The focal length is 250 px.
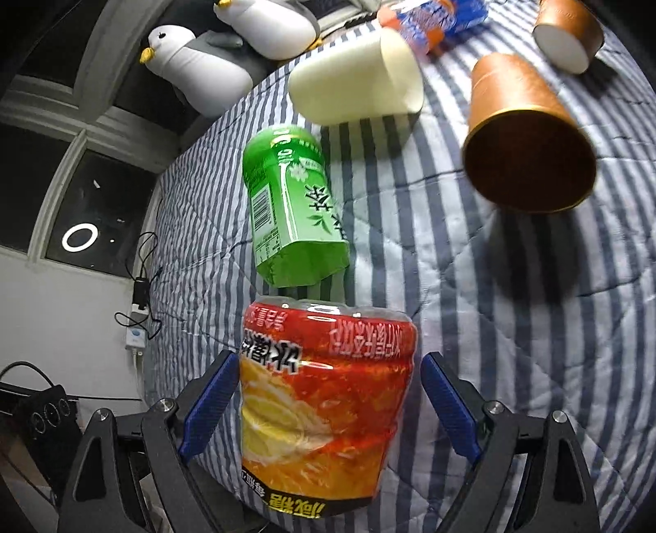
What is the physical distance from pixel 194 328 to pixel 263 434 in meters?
0.257

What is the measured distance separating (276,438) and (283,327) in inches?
1.78

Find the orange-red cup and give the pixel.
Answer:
(509, 92)

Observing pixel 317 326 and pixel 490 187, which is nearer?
pixel 317 326

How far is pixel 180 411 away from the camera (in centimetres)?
6.7

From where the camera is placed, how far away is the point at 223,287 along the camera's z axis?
26.5 cm

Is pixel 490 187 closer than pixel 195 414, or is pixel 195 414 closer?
pixel 195 414

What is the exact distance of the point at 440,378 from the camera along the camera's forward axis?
0.089 metres

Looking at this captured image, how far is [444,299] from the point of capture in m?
0.133

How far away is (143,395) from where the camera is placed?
1.478 ft

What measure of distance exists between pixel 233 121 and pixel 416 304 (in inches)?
17.72

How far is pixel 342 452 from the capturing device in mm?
81

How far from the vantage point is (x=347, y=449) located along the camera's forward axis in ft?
0.266

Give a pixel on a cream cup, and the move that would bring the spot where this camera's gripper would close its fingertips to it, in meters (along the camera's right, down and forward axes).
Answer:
[357,86], offset (0.019, -0.176, 0.008)

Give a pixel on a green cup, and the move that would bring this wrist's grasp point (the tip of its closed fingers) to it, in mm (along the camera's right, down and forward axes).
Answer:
(287, 205), offset (-25, -82, 12)

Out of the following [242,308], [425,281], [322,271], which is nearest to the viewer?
[425,281]

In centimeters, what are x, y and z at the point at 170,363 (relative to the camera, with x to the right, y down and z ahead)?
(-25.9, 12.9, 34.1)

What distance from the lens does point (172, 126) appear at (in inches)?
22.71

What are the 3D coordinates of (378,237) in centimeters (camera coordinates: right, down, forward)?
(3.3, -3.1, 16.6)

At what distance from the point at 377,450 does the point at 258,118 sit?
1.327 ft
